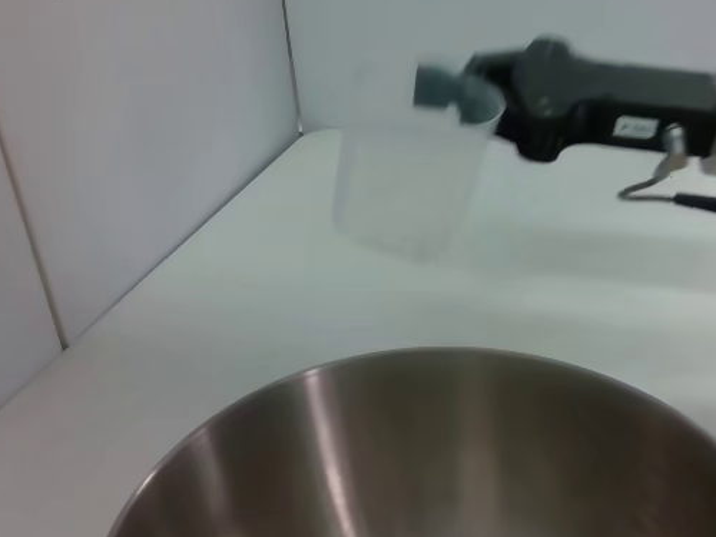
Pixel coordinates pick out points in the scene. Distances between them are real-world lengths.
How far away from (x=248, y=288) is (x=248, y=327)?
0.049 meters

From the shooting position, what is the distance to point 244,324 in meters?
0.570

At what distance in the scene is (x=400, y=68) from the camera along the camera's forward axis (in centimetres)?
82.8

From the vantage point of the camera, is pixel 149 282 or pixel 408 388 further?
pixel 149 282

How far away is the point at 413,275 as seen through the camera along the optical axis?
60.3cm

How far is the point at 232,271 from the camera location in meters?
0.636

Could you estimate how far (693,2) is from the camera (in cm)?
72.5

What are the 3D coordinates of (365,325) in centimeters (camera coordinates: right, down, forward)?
(0.5, 3.6, 55.4)

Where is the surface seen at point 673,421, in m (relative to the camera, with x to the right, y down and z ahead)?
(0.114, 0.055, 0.321)

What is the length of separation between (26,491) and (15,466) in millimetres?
25

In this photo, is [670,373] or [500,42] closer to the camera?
[670,373]

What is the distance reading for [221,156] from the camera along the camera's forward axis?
2.391 ft

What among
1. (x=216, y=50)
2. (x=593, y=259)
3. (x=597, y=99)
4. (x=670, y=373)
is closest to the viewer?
(x=597, y=99)

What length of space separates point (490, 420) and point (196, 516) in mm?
125

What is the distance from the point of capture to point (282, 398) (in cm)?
35.6

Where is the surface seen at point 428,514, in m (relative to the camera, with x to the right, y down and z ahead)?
(0.030, 0.106, 0.378)

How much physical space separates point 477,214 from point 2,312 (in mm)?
349

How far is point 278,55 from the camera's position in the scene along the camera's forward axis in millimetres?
806

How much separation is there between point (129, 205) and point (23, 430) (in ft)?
0.592

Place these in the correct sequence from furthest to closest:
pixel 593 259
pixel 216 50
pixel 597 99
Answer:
pixel 216 50, pixel 593 259, pixel 597 99

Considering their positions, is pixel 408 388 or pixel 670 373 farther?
pixel 670 373

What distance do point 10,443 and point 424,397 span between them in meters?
0.255

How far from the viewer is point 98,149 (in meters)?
0.573
